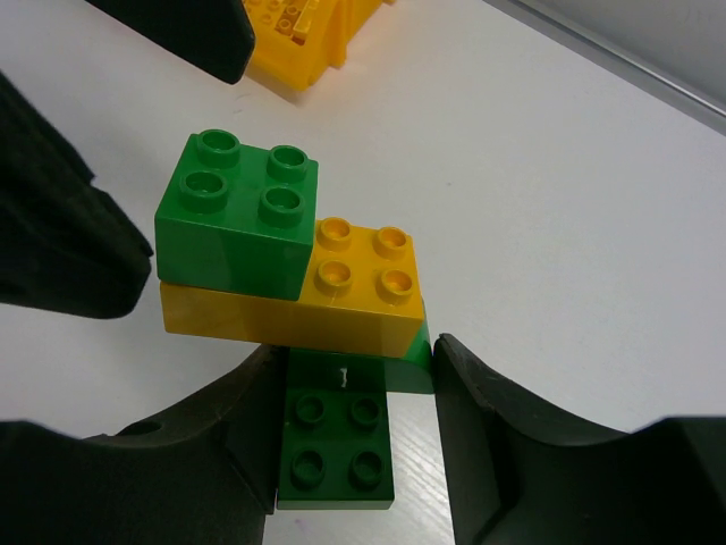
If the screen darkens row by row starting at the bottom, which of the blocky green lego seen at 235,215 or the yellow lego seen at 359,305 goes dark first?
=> The yellow lego
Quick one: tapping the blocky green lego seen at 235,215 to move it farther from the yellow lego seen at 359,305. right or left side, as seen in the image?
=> Right
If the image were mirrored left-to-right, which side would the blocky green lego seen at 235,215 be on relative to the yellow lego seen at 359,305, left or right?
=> Right
